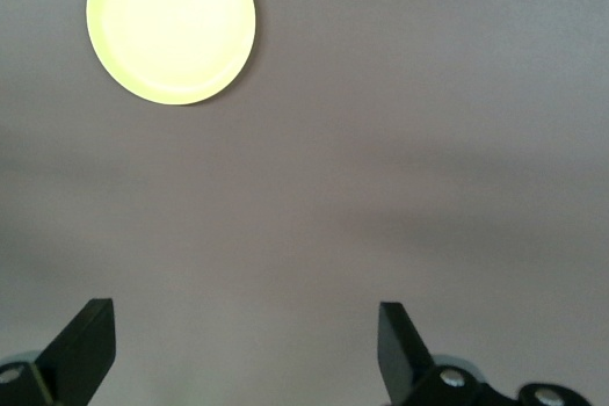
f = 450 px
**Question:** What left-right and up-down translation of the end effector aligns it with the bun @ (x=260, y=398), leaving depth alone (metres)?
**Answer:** I can't tell, because I don't see any bun.

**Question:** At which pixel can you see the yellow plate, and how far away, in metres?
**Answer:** (x=172, y=17), 0.501 m

